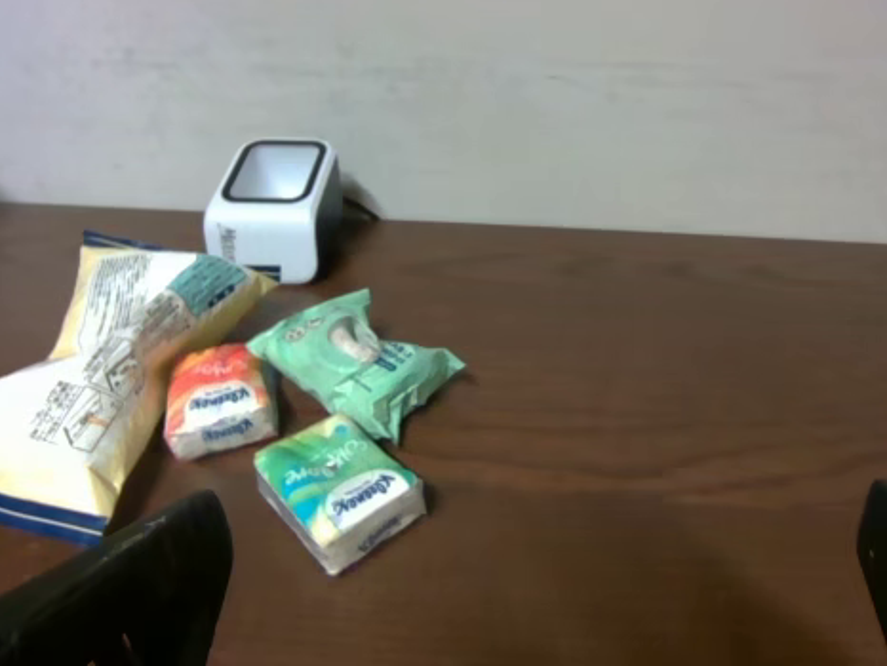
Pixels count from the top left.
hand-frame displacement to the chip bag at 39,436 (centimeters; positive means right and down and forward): -22.9, 9.4, 16.0
